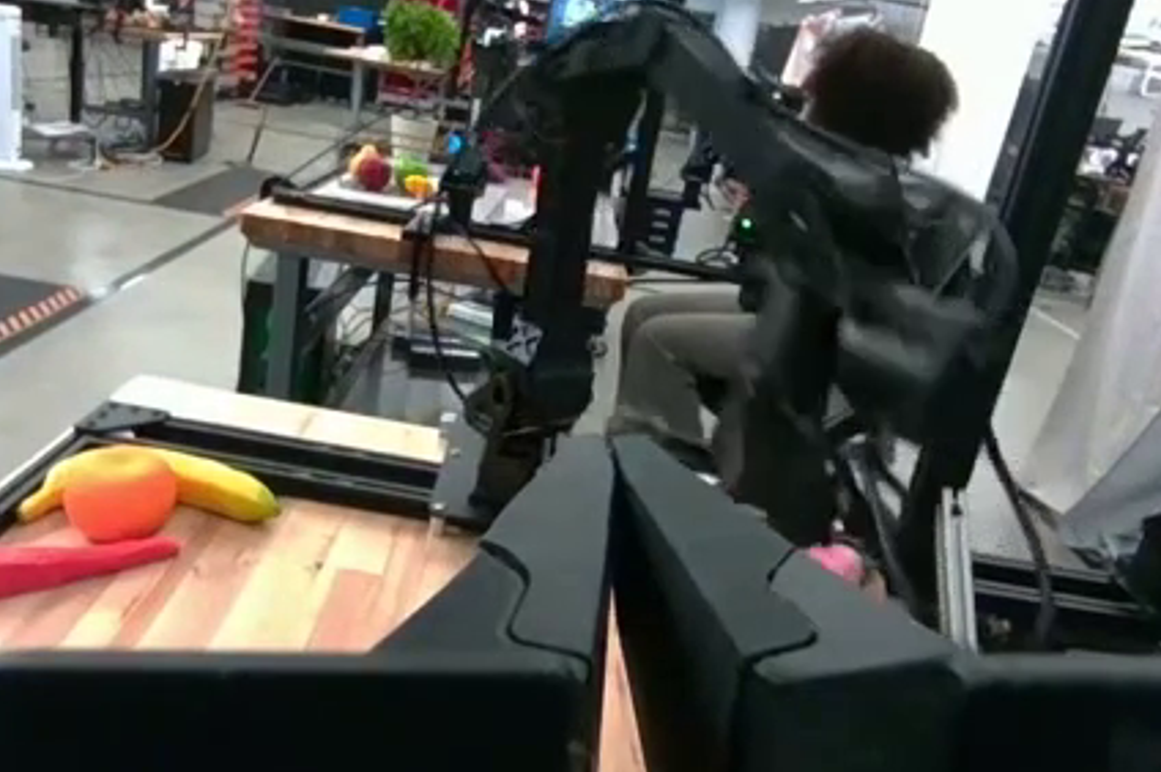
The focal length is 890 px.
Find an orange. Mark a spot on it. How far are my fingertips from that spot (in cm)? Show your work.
Where the fingertips would meet: at (624, 479), depth: about 11.0 cm
Orange: at (119, 496), depth: about 64.4 cm
Ahead = object depth - fingertip depth = 64.4 - 11.0 = 53.4 cm
Right of the fingertips: about -31.9 cm
Down from the fingertips: about 10.7 cm
Straight-line distance = sqrt(ahead^2 + right^2 + down^2) = sqrt(53.4^2 + (-31.9)^2 + 10.7^2) = 63.1 cm
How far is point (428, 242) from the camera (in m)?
1.701
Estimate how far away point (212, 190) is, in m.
4.995
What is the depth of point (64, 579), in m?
0.601
